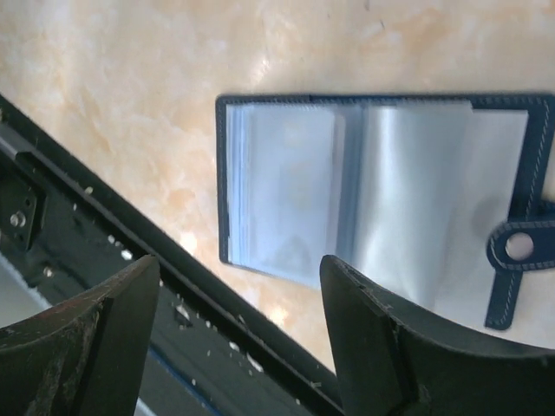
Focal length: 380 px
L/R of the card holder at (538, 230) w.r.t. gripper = right
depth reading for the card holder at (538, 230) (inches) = 5.4
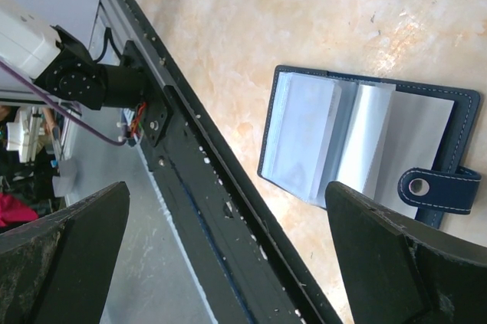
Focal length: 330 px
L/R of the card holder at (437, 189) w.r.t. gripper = right
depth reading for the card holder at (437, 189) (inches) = 6.9
